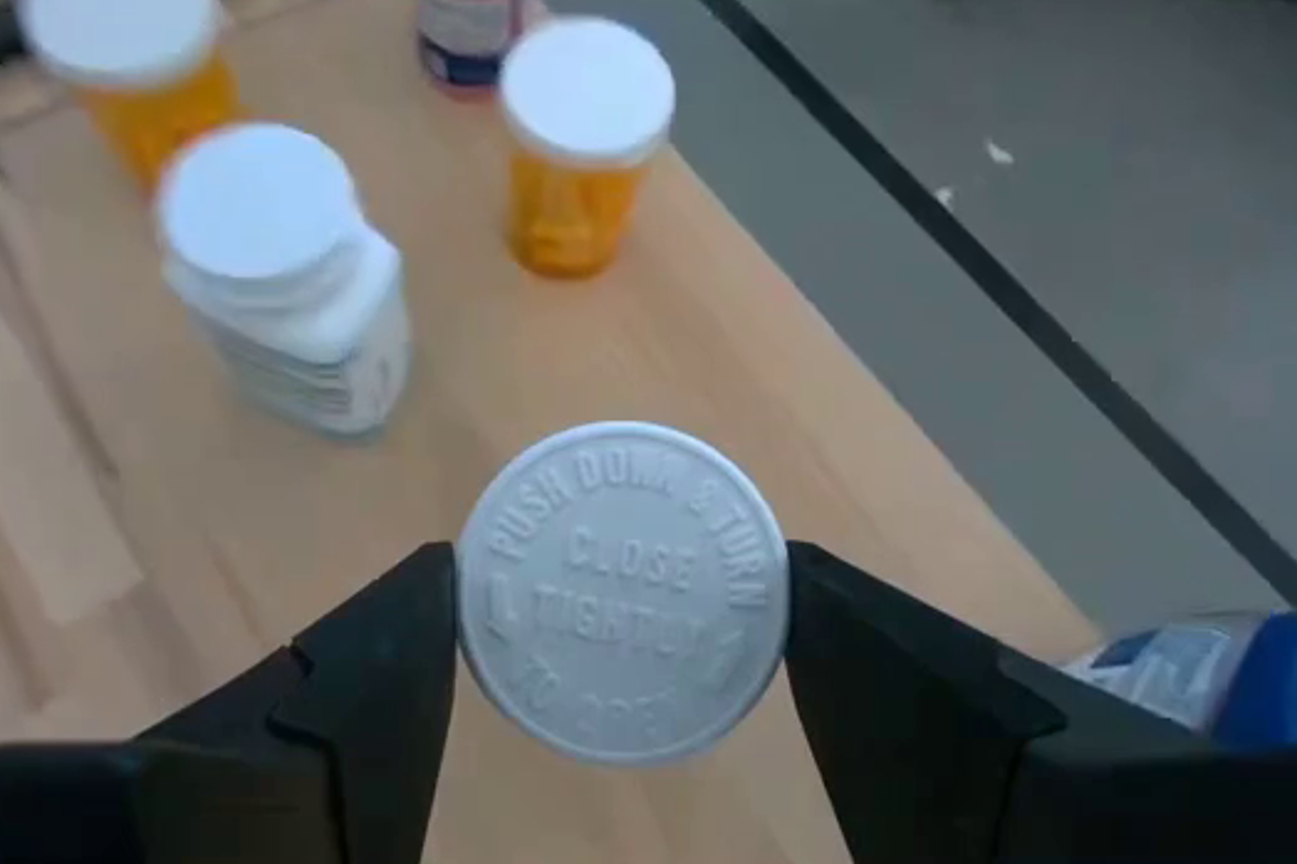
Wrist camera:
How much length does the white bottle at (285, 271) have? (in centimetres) 8.3
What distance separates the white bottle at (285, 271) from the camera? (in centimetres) 16.1
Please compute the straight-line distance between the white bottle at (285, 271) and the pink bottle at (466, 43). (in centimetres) 14.2
